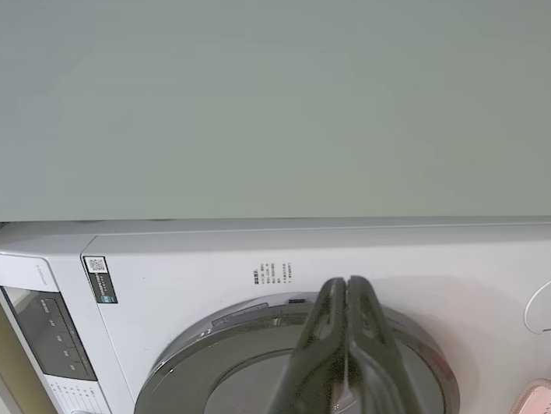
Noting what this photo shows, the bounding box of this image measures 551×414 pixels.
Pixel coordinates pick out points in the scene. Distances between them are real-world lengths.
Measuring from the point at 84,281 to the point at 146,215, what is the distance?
121 mm

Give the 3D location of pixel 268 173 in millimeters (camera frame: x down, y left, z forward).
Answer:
(-38, 6, 463)

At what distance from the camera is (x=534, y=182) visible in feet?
1.485

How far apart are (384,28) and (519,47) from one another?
0.153 meters

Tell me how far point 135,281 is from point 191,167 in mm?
166

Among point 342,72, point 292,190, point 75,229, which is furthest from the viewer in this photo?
point 75,229

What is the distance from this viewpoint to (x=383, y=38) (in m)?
0.407

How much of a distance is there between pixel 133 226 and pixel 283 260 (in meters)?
0.192

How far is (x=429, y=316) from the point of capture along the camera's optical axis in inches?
20.33

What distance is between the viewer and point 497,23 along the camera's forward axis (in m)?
0.395

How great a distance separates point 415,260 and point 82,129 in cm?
41.3

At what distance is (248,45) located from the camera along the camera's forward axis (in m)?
0.417

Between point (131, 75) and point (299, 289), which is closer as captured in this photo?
point (131, 75)

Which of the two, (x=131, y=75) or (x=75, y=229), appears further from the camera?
(x=75, y=229)

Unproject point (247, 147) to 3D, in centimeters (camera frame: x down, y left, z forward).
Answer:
(-6.5, 3.0, 45.3)

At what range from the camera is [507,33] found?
15.65 inches

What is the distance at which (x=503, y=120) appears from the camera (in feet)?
1.404

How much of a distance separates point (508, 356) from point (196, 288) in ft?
1.640

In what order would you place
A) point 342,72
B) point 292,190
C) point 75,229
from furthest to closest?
point 75,229 → point 292,190 → point 342,72

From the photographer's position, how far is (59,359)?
0.576 meters

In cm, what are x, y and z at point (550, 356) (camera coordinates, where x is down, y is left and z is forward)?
(24.9, -46.1, 54.6)

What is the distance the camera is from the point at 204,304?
516 mm

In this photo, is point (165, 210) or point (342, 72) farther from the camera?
point (165, 210)
